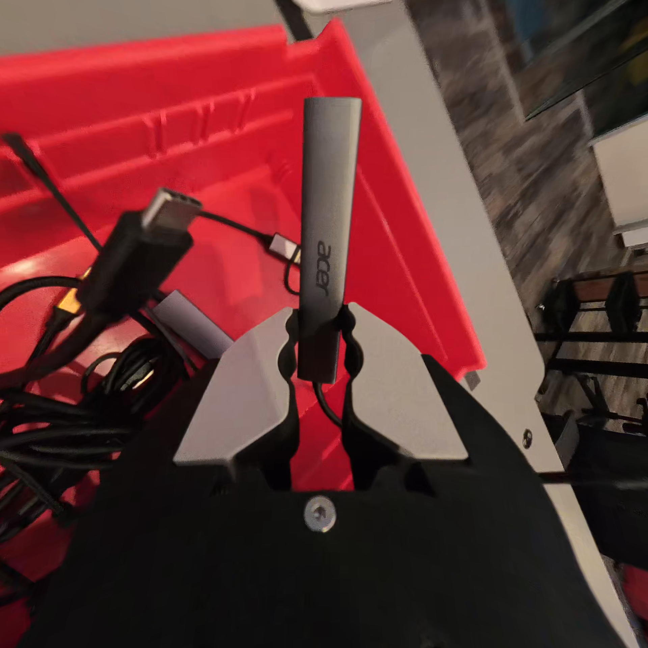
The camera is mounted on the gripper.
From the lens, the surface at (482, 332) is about 36.5 cm away.
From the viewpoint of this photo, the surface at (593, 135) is 267.1 cm away.
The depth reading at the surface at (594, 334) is 135.4 cm.
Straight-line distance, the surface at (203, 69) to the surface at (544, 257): 261.2 cm.
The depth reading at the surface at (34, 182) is 10.7 cm.
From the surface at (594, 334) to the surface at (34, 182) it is 192.4 cm.
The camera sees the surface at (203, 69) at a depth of 10.7 cm.
